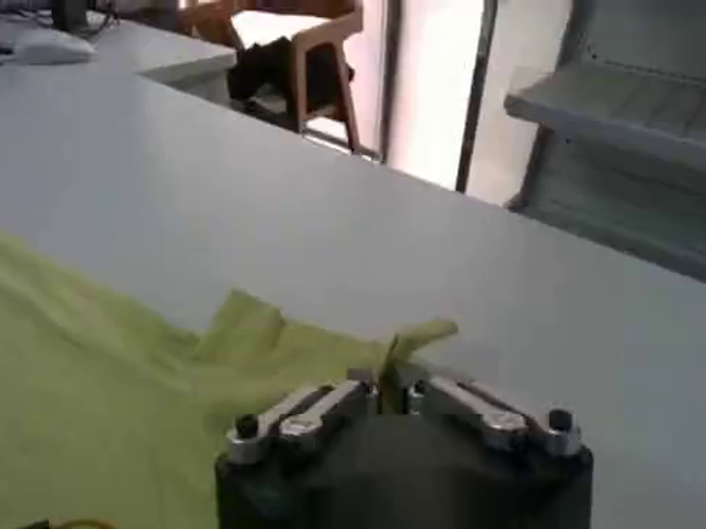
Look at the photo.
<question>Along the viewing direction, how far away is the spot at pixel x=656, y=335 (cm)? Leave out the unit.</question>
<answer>28.2</answer>
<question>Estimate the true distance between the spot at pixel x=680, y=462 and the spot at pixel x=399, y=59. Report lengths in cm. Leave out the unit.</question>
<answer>168.8</answer>
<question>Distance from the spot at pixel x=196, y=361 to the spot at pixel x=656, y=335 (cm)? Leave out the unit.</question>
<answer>27.3</answer>
